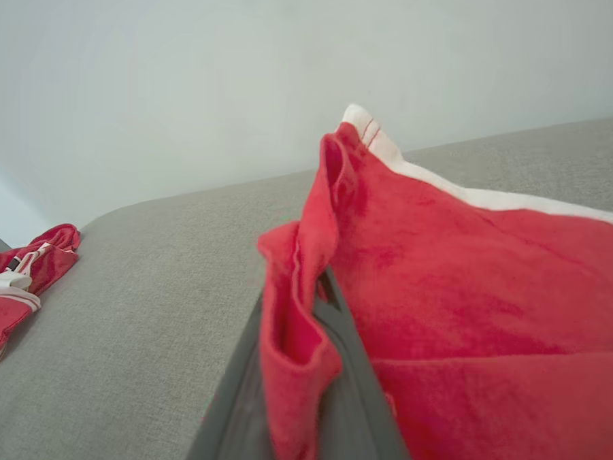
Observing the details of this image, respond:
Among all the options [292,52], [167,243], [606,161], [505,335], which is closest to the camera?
[505,335]

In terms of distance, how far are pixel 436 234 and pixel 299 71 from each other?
1.337 feet

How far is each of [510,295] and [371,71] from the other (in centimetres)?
40.3

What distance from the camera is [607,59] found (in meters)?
0.366

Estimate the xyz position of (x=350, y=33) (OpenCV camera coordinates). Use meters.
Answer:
(0.057, -0.254, 0.445)

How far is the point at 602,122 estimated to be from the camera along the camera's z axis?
0.277m

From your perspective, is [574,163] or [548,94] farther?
[548,94]

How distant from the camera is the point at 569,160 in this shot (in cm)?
24.5

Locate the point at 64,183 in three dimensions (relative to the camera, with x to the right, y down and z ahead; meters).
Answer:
(-0.619, -0.119, 0.865)

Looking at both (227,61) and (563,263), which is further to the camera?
(227,61)

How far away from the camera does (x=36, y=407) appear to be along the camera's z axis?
0.255m

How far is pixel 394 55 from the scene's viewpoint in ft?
1.451

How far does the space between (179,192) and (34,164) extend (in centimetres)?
43.9

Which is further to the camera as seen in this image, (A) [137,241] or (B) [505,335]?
(A) [137,241]

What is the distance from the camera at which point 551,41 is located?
37.7 cm

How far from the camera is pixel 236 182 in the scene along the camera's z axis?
667 millimetres

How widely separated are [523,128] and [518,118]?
0.015 metres

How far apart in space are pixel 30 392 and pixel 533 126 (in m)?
0.618

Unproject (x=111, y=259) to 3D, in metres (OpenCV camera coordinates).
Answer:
(-0.237, 0.036, 0.407)

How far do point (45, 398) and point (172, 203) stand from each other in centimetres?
29.3

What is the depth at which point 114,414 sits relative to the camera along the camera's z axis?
0.709ft

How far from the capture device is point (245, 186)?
446 millimetres

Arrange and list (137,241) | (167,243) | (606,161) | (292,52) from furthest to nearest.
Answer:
(292,52), (137,241), (167,243), (606,161)
